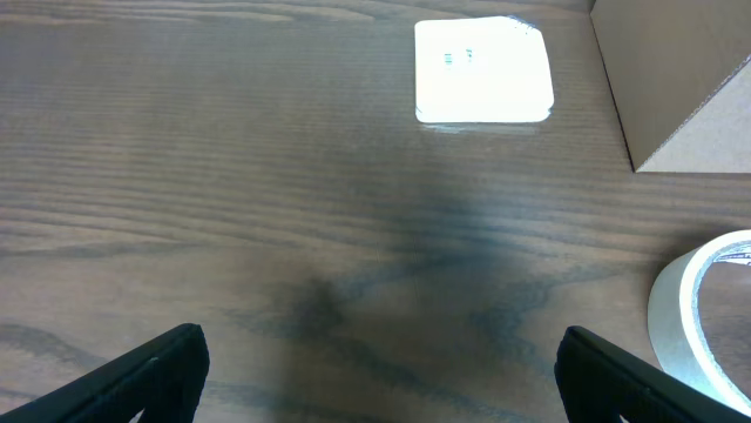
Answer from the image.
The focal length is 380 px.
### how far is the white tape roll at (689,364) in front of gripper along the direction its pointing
About 3.7 cm

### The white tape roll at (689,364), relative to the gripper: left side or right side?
Right

